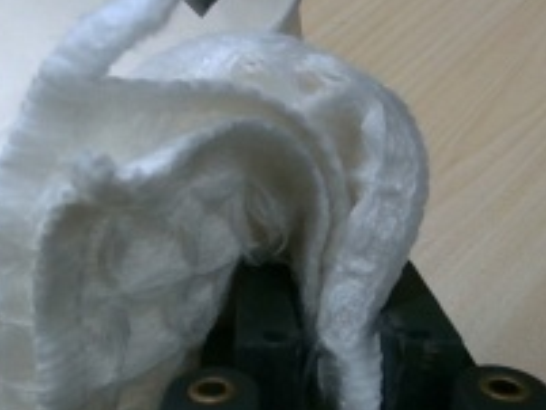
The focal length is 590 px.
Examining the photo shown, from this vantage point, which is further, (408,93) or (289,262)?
(408,93)

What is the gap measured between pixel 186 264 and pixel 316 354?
24 mm

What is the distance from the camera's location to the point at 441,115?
0.296 m

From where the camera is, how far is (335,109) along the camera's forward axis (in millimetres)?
85

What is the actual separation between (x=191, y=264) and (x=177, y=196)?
0.011 m

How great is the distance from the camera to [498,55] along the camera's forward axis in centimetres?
31.9

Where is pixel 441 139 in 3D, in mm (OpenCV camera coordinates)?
(80, -31, 285)

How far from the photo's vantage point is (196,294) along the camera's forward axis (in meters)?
0.091

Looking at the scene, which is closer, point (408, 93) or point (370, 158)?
point (370, 158)

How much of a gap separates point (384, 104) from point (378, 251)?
2.1 cm

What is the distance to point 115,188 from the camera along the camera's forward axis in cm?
8.0

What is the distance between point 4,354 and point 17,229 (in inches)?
0.81

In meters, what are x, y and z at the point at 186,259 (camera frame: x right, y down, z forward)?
(-0.013, 0.008, 0.089)

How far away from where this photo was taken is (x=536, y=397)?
66mm

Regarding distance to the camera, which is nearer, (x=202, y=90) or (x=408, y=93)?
(x=202, y=90)

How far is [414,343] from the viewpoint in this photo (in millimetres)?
75

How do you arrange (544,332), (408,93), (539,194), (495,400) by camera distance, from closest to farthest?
1. (495,400)
2. (544,332)
3. (539,194)
4. (408,93)

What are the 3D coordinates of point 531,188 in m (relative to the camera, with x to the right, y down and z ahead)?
(0.113, -0.007, 0.257)

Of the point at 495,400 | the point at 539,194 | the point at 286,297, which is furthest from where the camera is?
the point at 539,194

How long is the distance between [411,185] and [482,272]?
0.537 feet

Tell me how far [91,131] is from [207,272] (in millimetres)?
27

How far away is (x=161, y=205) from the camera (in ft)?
0.278

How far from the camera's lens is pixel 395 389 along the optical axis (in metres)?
0.076
